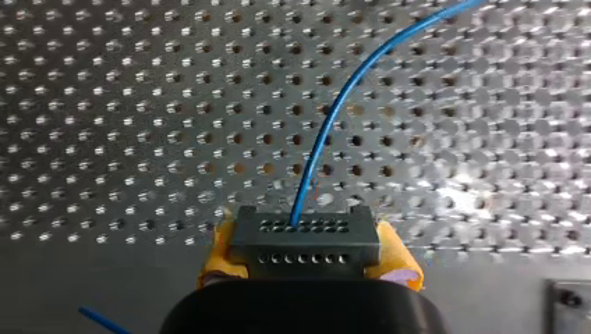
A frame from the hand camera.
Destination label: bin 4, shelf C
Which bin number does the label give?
The label gives bin 4.
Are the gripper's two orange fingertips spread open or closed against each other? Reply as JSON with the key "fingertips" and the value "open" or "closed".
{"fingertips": "open"}
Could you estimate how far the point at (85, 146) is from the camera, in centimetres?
28.3 cm
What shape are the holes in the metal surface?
Small and round
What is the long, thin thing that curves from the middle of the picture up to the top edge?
A blue cable or tube
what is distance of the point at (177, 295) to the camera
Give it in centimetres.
28.5 cm
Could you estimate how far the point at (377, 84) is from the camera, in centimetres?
27.5 cm
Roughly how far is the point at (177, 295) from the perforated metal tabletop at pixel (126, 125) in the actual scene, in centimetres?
12.0 cm
